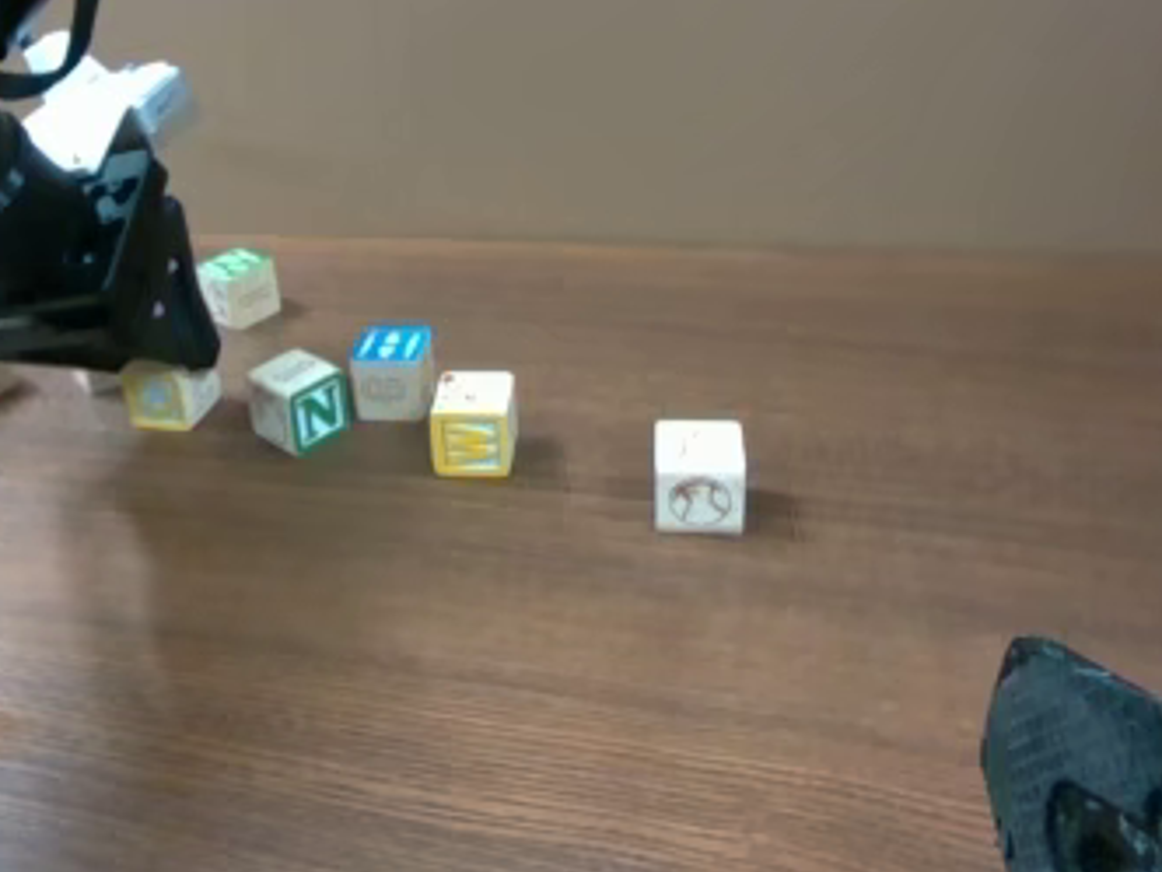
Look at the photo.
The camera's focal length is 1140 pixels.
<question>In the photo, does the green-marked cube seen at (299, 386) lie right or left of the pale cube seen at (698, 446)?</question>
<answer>Left.</answer>
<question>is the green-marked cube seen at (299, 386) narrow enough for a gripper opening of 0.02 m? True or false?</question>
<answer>False.</answer>
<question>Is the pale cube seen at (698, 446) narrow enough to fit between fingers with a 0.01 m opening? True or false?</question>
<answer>False.</answer>
